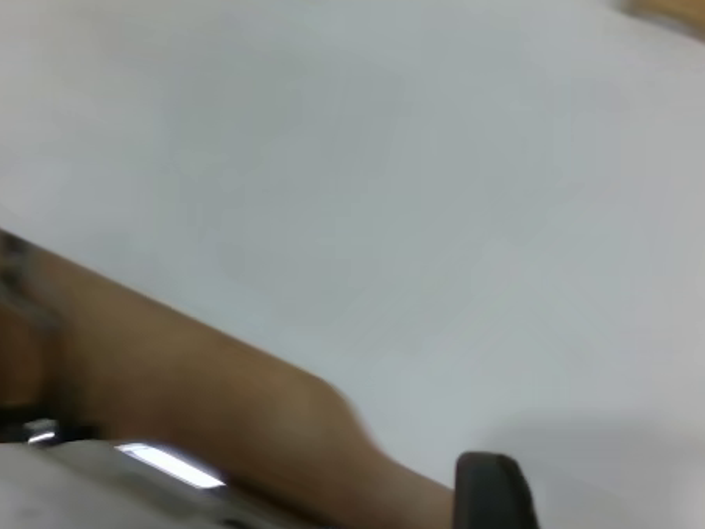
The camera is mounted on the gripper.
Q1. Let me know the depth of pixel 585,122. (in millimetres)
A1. Approximately 558mm.

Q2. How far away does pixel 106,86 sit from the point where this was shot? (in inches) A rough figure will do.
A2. Approximately 23in.

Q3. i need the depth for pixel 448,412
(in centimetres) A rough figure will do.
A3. Approximately 54cm.

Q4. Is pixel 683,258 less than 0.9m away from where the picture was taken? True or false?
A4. True.

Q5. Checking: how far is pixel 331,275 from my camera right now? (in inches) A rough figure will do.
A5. Approximately 22in.

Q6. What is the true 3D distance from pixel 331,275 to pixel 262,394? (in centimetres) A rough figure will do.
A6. Approximately 8cm.

